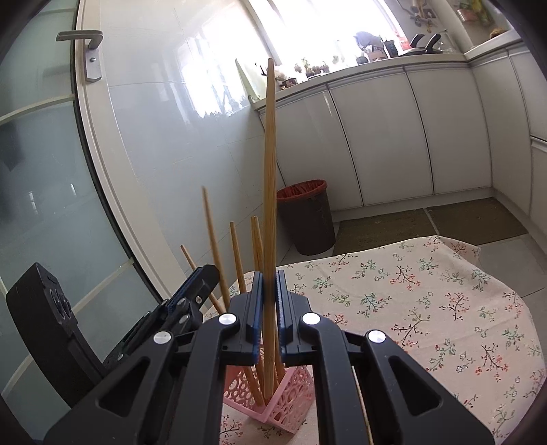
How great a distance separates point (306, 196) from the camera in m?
0.838

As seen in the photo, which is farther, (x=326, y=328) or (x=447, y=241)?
(x=447, y=241)

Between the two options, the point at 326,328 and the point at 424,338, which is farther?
the point at 424,338

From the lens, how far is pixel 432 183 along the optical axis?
80.0 centimetres

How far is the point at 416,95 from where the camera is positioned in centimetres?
63.9

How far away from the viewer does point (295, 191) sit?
106.2 cm

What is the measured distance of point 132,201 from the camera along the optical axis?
1.111 ft

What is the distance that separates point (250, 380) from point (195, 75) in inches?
36.77

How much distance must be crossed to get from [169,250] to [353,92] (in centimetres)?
96.6

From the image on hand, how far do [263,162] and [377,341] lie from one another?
3.308 feet

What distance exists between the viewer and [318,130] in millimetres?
938

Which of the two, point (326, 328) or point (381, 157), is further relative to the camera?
point (381, 157)

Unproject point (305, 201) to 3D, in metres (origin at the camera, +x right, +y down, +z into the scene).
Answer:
(0.148, -0.105, 0.847)

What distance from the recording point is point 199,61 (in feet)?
2.175

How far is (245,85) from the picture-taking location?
37.23 inches

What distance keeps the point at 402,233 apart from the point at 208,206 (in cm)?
81.3

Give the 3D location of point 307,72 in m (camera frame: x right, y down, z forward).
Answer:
(0.285, -1.170, 1.263)

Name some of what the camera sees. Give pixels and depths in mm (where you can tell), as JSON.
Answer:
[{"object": "red liner", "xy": [313, 187]}, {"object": "pink lattice utensil holder", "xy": [291, 394], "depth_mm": 149}, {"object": "floral tablecloth", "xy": [427, 308], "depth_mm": 224}, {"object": "loose chopstick", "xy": [359, 394]}, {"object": "long upright chopstick", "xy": [269, 171]}, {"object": "handle", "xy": [85, 51]}]
